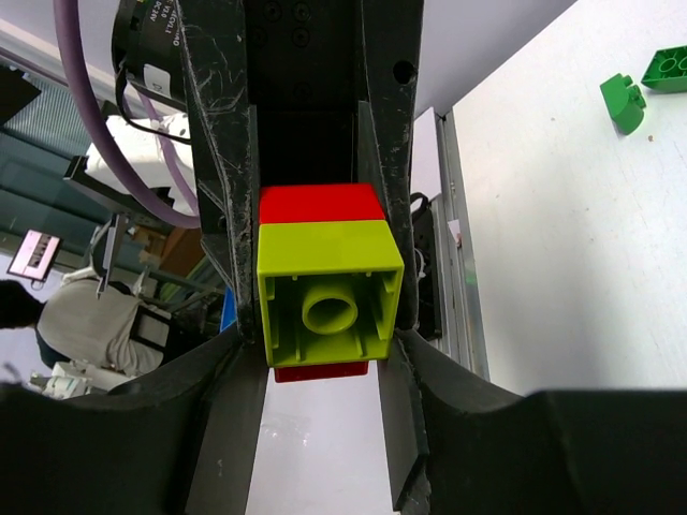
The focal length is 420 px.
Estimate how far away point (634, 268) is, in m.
0.355
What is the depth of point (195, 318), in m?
2.622
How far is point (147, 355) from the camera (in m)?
2.110
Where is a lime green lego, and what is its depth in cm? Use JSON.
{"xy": [330, 276], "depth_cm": 10.0}
